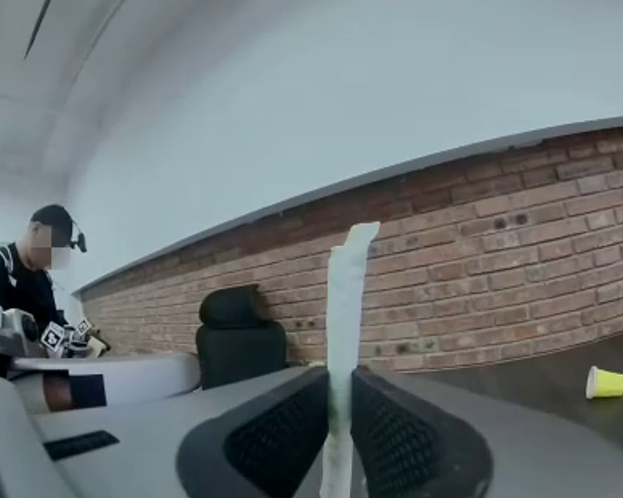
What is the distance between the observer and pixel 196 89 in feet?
3.431

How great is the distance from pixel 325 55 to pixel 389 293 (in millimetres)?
848

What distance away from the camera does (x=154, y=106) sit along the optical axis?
1250 millimetres

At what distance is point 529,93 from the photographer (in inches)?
16.33

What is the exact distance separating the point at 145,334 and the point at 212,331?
945 mm

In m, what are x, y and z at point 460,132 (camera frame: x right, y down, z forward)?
(0.379, -0.305, 0.516)

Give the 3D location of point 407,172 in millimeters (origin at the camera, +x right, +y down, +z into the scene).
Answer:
(301, -245, 708)

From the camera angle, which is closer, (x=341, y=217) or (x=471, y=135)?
(x=471, y=135)

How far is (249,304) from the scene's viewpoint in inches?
33.54

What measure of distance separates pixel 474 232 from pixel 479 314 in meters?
0.248

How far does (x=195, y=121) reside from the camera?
1031 mm

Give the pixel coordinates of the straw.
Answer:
(344, 367)

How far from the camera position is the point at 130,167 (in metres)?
1.365

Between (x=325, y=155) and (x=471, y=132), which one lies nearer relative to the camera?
(x=471, y=132)

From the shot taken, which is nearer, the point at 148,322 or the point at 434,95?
the point at 434,95

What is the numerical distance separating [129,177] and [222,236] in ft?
3.004

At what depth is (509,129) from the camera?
0.451 metres

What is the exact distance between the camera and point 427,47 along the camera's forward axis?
0.541 m
